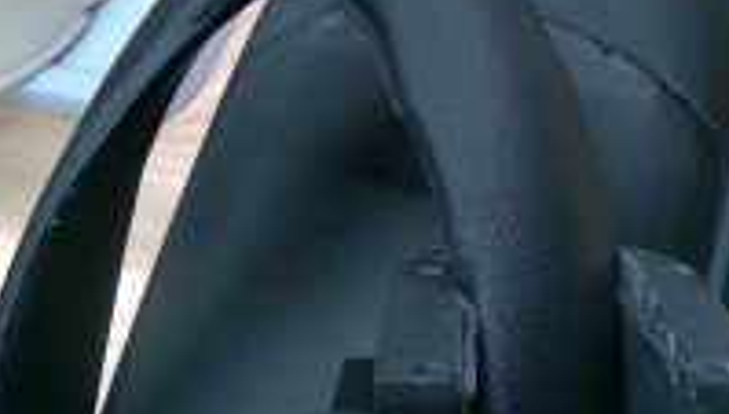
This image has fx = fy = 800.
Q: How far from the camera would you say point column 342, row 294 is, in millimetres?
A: Around 158 millimetres.
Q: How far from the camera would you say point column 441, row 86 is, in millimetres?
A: Around 95 millimetres.
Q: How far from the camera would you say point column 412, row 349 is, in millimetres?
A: Around 77 millimetres.
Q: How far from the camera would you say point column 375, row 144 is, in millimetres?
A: Around 168 millimetres.
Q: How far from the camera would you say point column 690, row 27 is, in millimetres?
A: Around 148 millimetres.
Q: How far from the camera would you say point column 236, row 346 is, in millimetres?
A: Around 168 millimetres.
